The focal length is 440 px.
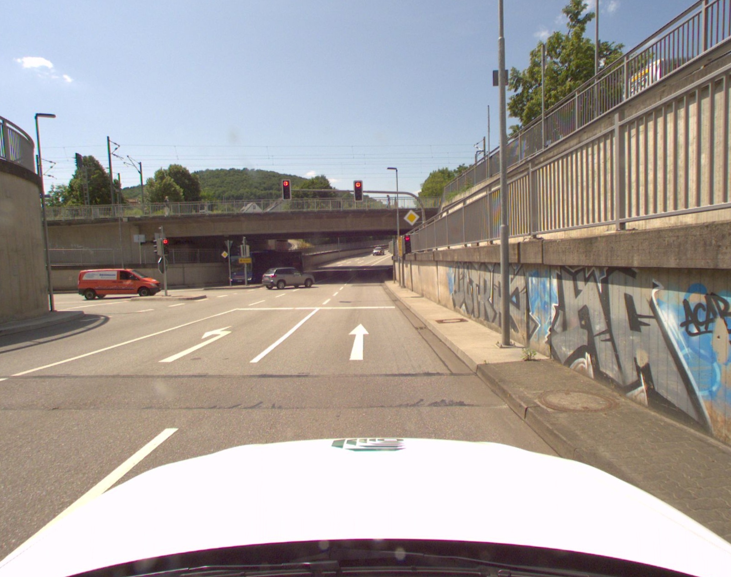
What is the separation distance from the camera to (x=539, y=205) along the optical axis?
6757mm

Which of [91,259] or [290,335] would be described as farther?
[91,259]

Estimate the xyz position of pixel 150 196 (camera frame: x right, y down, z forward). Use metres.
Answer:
(-33.71, -14.21, 68.27)

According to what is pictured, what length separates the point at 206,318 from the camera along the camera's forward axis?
46.6ft

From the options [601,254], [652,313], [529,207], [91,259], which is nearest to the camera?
[652,313]

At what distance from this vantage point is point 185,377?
639 cm

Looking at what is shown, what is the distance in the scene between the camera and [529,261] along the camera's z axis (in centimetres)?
681

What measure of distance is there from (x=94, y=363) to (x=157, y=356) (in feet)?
3.27

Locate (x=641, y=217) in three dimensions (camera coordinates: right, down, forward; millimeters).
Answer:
(2644, -676, 4236)

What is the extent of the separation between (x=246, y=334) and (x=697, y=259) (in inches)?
355

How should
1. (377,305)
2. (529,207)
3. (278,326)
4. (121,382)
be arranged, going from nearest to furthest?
(121,382) < (529,207) < (278,326) < (377,305)

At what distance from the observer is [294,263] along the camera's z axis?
4928 cm

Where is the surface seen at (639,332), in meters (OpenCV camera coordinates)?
(2.65, 0.41, 4.32)

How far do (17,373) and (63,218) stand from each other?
122 ft

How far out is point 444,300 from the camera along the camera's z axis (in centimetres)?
1524

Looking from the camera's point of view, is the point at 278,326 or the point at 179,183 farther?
the point at 179,183

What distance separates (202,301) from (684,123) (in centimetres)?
2173

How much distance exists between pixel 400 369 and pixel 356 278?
40.3 metres

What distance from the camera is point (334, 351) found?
8174mm

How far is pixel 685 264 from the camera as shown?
3.46 meters

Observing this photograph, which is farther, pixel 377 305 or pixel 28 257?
pixel 377 305

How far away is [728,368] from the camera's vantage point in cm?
327

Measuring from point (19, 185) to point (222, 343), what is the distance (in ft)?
32.4
